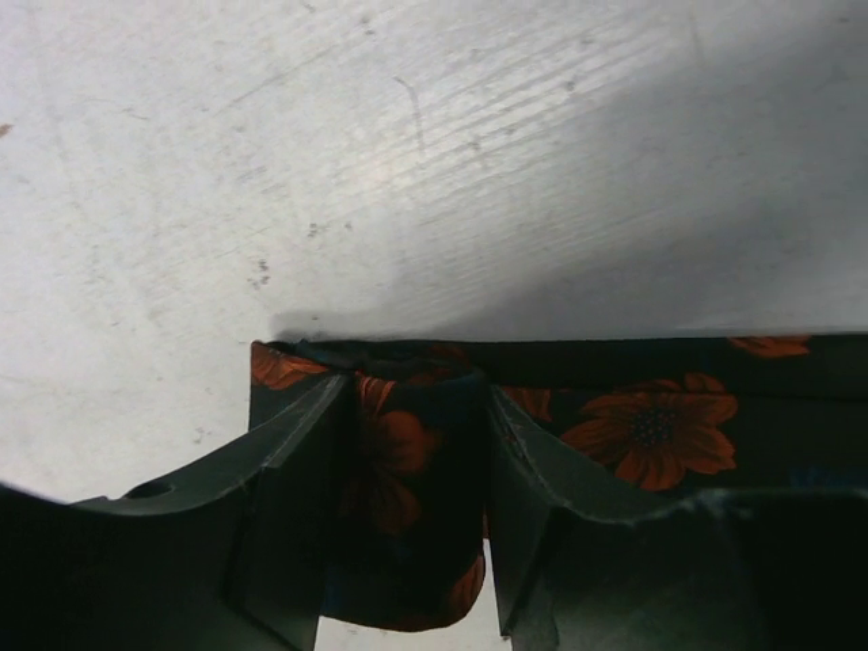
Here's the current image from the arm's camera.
Q: need to line the fingers up with the fabric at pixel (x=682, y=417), which way, left or right?
A: right
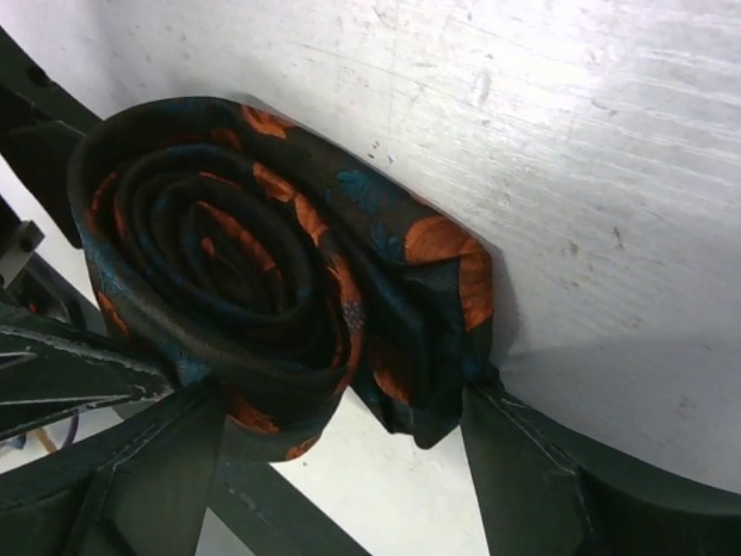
Q: need to line the fingers up with the fabric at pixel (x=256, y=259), which way, left or right?
A: left
